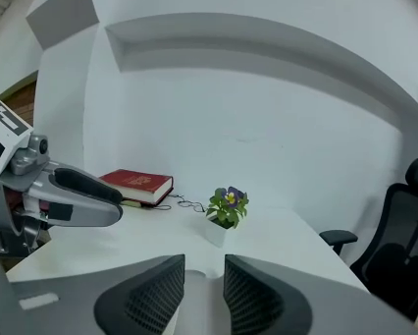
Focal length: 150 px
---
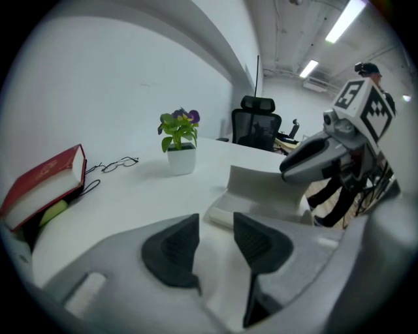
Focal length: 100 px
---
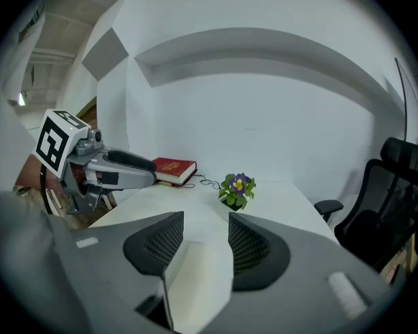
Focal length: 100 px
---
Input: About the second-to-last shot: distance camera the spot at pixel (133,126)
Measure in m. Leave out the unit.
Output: 0.314
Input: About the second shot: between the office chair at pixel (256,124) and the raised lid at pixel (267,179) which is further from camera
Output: office chair
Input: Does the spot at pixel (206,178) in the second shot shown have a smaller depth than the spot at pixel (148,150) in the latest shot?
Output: yes
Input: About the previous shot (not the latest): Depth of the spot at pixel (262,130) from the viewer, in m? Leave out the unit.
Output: 0.886
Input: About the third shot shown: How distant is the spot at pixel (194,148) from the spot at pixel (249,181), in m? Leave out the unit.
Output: 0.373
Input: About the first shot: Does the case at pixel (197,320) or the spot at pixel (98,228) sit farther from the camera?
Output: spot at pixel (98,228)
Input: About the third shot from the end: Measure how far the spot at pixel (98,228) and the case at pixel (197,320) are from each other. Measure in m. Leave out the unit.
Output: 0.350
